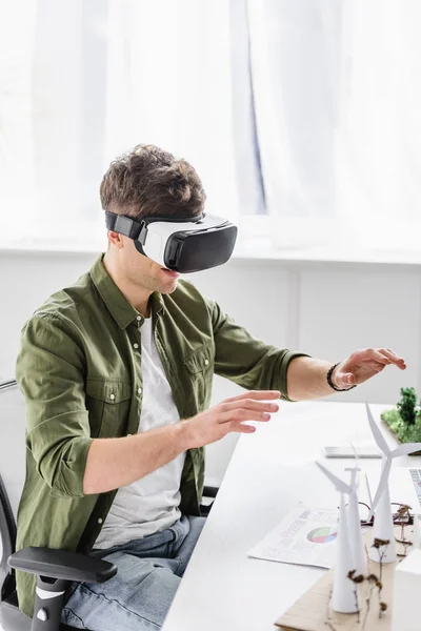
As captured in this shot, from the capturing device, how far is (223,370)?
7.26 feet

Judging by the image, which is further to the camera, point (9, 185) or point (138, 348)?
point (9, 185)

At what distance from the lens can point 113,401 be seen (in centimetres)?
177

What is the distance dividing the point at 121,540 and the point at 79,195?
174 cm

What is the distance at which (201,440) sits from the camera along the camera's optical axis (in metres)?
1.47

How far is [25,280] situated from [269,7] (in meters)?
1.38

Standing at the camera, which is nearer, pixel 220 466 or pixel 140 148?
pixel 140 148

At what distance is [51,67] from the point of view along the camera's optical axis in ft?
10.3

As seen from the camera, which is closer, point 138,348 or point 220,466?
point 138,348

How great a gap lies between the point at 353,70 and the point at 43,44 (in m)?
1.16

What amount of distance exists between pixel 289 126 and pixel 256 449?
1.36 meters

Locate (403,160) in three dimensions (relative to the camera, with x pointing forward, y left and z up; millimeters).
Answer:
(3008, -702, 565)

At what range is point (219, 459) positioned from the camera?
329 centimetres

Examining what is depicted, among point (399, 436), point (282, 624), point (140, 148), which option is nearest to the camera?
point (282, 624)

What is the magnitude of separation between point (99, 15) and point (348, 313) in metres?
1.45

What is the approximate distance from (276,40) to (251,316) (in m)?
1.02

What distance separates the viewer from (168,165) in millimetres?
1817

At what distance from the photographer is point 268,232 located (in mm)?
3098

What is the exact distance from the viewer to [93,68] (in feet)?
10.2

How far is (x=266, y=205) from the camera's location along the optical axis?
3.10 meters

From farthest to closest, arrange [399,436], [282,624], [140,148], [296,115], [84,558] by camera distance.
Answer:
[296,115], [399,436], [140,148], [84,558], [282,624]

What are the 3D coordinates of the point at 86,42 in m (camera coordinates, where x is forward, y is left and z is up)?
(3.09, 0.46, 1.02)

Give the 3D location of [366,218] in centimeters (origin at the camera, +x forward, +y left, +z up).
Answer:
(306, -58, 36)
